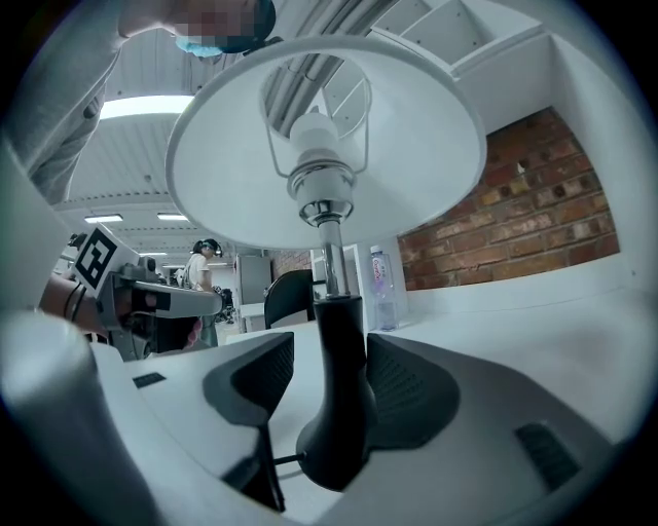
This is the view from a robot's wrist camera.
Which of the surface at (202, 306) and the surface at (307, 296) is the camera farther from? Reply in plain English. The surface at (307, 296) is deeper.
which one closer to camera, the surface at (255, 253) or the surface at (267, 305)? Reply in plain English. Should be the surface at (267, 305).
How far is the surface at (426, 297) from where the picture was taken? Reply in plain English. About 470 millimetres from the camera.
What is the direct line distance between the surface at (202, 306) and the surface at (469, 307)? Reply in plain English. About 595 millimetres.
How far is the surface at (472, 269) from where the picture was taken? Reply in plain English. I'd estimate 401 millimetres.
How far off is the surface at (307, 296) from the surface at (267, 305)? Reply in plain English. roughly 188 millimetres
